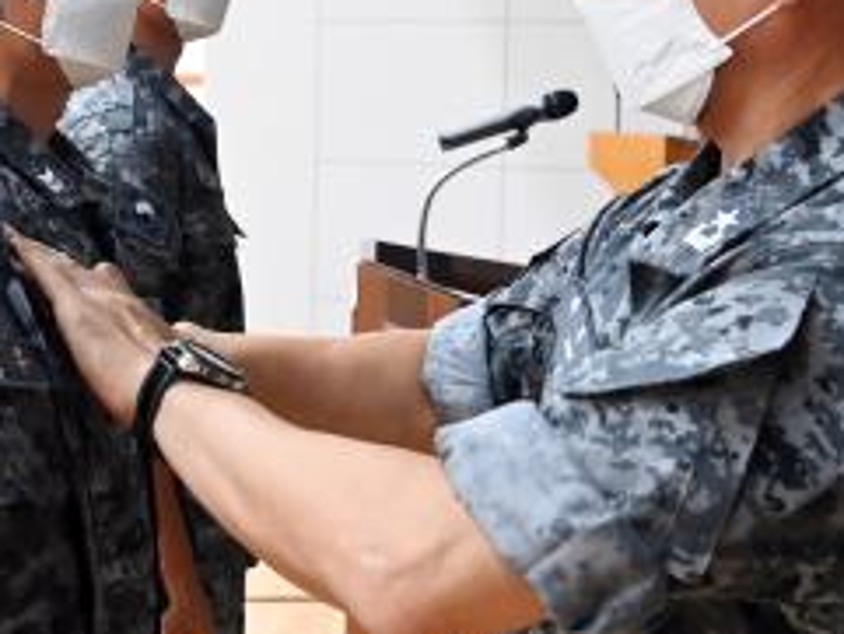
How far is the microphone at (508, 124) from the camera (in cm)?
302.1
